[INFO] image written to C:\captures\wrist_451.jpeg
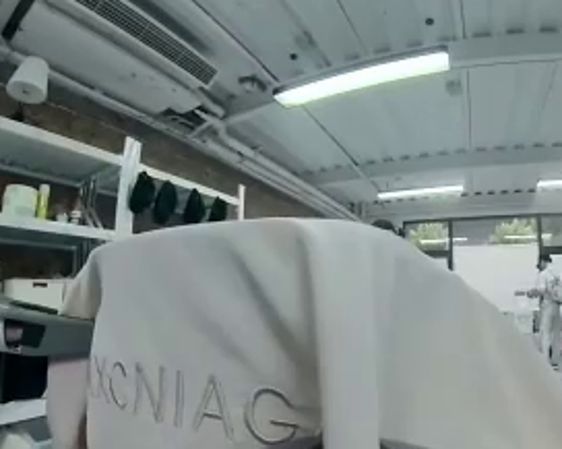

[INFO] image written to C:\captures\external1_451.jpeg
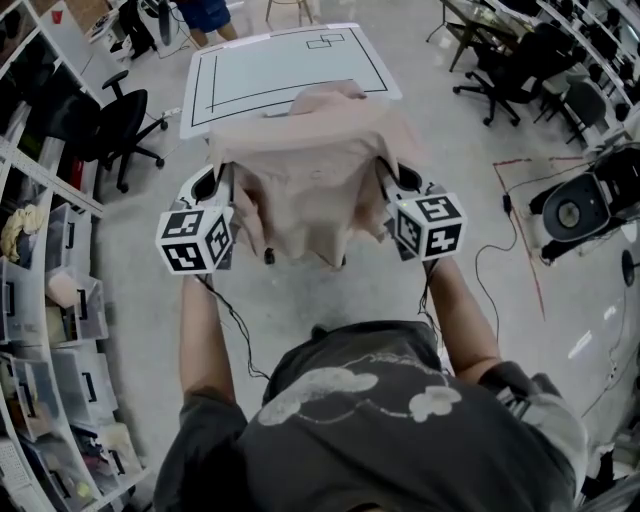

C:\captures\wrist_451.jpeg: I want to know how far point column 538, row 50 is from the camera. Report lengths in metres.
1.56
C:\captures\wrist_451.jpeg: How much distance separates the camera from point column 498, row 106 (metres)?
2.54
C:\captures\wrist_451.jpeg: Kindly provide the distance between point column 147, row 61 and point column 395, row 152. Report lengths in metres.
2.93
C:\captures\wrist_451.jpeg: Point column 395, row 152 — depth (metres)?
3.82
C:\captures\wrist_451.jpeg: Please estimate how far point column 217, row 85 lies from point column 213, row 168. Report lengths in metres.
0.86
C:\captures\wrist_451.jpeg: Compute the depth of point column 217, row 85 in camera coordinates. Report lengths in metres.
2.83
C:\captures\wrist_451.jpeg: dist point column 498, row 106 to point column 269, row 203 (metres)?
2.87
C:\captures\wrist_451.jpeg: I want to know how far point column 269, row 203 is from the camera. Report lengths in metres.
4.14
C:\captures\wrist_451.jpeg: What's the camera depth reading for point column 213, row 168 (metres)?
3.37
